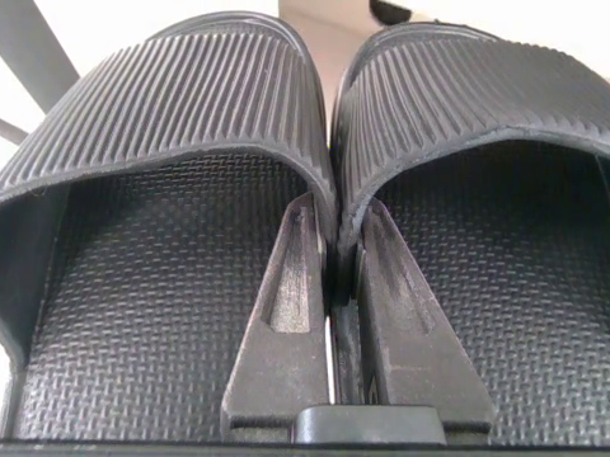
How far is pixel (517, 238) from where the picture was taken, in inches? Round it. 5 inches
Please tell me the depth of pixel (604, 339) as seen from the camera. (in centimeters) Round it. 12 centimeters
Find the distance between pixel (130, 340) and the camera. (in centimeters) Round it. 12 centimeters
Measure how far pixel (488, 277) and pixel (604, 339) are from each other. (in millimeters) 38 millimeters
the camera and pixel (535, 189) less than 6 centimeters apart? Nope
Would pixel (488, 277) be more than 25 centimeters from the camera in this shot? Nope
